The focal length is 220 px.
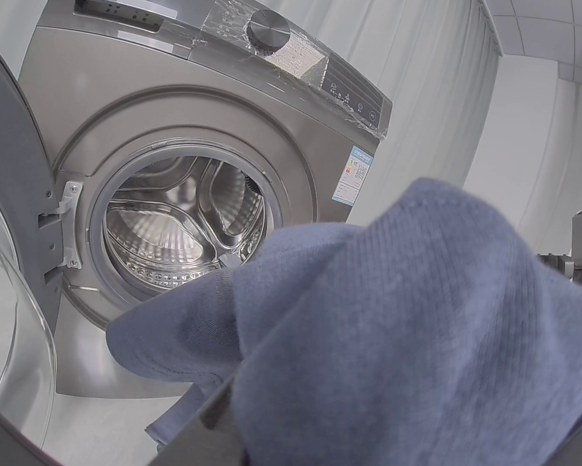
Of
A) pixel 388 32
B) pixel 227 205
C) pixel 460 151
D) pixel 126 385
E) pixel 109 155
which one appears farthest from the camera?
pixel 460 151

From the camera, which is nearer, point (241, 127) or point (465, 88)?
point (241, 127)

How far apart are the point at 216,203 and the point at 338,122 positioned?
0.413 metres

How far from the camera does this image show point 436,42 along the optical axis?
997 mm

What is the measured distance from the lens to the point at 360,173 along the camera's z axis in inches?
17.00

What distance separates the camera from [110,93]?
0.633ft

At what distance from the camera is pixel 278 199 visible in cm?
37.9

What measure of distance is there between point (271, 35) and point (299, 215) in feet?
0.952

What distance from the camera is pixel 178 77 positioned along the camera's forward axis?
22.1 centimetres

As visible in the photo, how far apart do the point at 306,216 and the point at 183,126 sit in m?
0.257

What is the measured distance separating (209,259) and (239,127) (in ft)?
1.604

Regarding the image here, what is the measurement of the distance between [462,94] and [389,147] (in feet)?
3.523

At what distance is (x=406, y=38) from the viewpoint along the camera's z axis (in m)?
0.889

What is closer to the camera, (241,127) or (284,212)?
(241,127)

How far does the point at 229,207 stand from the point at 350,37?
2.964 ft

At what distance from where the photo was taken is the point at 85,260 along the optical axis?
258mm

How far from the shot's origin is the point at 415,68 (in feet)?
3.284

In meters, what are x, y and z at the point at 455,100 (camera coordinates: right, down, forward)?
(1.260, -1.012, 1.315)

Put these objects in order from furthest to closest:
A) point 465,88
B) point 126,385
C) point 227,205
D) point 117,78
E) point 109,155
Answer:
point 465,88 → point 227,205 → point 126,385 → point 109,155 → point 117,78

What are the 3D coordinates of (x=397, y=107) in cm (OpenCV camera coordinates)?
(58.5, -68.6, 105.9)

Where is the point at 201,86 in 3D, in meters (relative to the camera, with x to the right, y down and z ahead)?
(-0.112, -0.184, 0.240)

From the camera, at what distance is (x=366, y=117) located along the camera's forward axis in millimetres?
367

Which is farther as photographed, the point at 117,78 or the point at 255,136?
the point at 255,136
